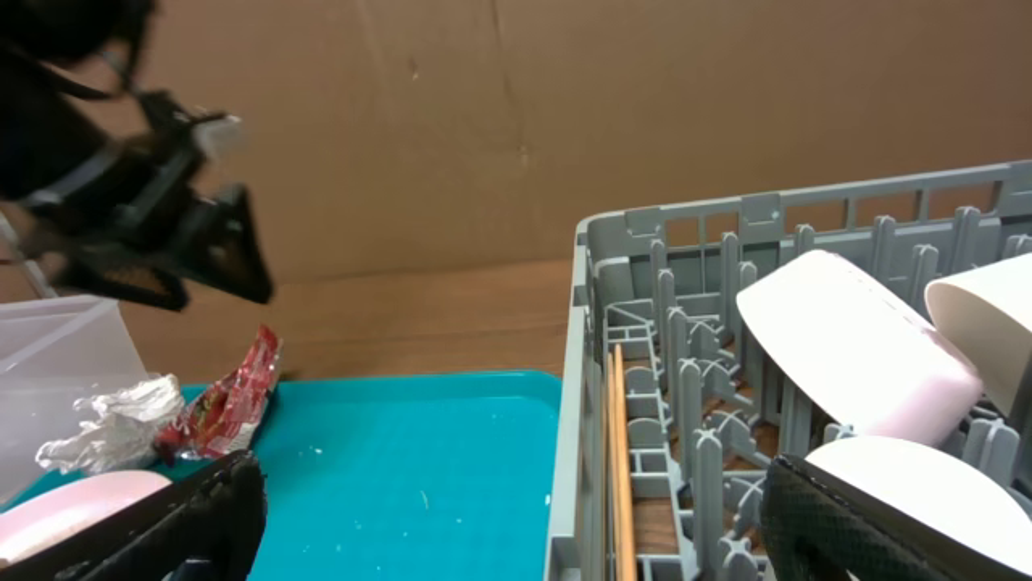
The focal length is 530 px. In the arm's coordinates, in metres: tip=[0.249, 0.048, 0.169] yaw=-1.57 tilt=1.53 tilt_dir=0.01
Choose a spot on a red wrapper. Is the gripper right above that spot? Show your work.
Red wrapper: pixel (210, 433)
Going straight down, the gripper lands: below the image
Error right in the image ≈ -0.272 m
Error up in the image ≈ 0.242 m
Image right, in the arm's axes = (cos(yaw), sin(yaw)) = (cos(-1.57), sin(-1.57)) = (0.001, -1.000)
Image up, in the arm's axes = (-sin(yaw), cos(yaw)) = (1.000, 0.001)
Move = error right · image right + error up · image up = -0.272 · (0.001, -1.000) + 0.242 · (1.000, 0.001) = (0.242, 0.272) m
Goal = tip + move = (0.249, 0.048) + (0.242, 0.272) = (0.491, 0.320) m
Distance to move = √(0.242² + 0.272²) = 0.364 m
Lined up (within 0.02 m)? 0.364 ≥ 0.02, so no
